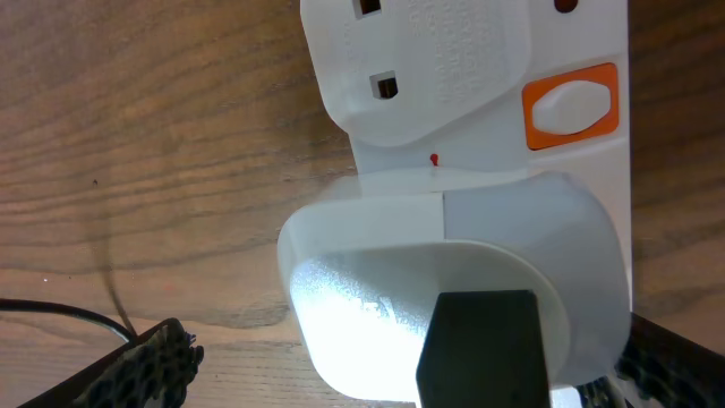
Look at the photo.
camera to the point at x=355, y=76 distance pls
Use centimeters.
8.4
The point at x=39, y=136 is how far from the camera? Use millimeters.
162
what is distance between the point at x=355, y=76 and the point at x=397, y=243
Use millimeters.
41
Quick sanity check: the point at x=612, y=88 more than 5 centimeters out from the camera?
yes
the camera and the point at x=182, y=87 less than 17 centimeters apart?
yes
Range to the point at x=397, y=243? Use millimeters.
67
